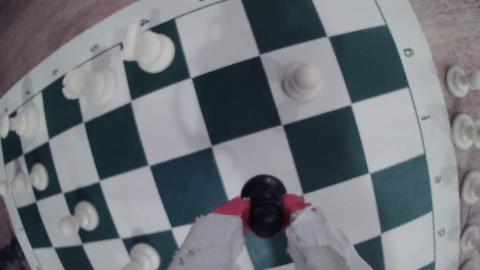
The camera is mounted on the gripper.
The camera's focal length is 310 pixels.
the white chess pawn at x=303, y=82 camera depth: 12 centimeters
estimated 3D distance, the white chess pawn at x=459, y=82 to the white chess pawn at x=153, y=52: 17 centimeters
